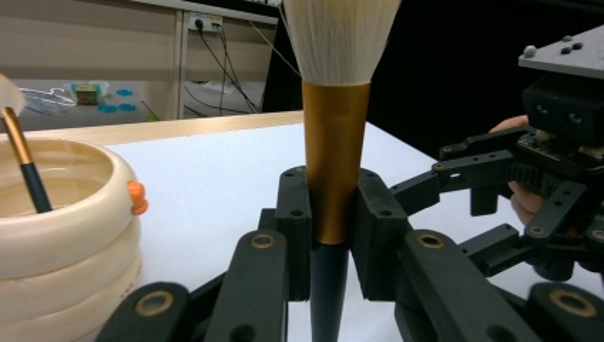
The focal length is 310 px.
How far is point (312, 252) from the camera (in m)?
0.103
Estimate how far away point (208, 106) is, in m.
2.240
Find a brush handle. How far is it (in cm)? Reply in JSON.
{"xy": [27, 167], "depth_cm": 18.6}
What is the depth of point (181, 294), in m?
0.057
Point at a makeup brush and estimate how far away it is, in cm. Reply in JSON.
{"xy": [338, 29], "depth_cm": 6.7}
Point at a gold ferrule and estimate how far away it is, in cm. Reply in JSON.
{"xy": [334, 103], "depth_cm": 7.7}
